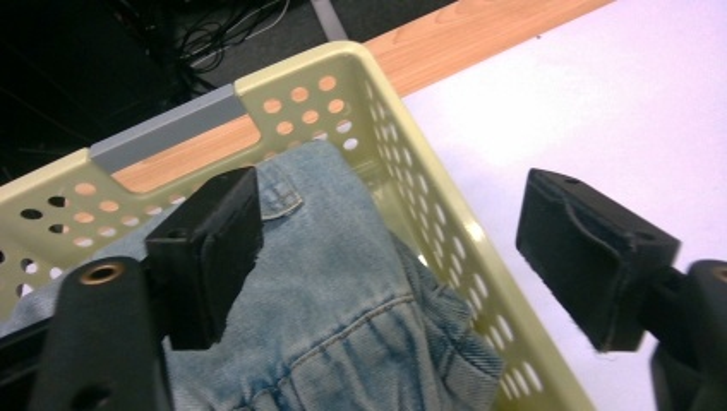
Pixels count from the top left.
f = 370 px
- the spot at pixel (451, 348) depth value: 14 cm
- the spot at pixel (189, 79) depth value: 140 cm
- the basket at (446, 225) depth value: 14 cm
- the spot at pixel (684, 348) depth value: 6 cm
